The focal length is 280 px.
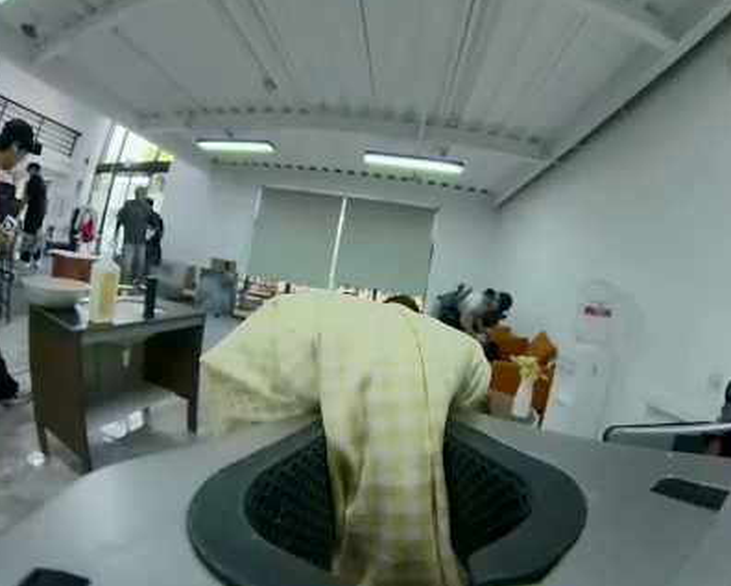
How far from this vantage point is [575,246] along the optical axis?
220.9cm

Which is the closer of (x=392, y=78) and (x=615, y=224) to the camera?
(x=615, y=224)

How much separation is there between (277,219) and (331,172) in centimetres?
124.4

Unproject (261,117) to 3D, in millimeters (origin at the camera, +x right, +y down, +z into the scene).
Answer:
(-1265, -2074, 2872)

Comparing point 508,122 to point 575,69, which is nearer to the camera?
point 575,69

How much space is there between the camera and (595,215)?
1.928m

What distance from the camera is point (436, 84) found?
2020 mm

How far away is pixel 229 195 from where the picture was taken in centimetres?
451.3

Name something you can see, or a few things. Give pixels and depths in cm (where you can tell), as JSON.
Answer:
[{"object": "yellow clothing", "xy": [370, 394]}, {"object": "dark tabletop", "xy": [122, 318], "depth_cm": 94.2}]

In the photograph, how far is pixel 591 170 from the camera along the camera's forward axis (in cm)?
197.0

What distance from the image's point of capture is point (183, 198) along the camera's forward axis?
454.8 cm

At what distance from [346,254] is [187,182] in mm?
3355

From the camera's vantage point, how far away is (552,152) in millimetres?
2370

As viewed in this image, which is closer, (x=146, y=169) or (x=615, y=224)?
(x=615, y=224)

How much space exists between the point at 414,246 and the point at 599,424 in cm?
366.2

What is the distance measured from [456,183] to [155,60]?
432.5 cm

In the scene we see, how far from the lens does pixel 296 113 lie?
280.8 cm

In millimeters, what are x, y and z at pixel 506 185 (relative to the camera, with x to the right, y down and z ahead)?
(2082, -1567, 3662)
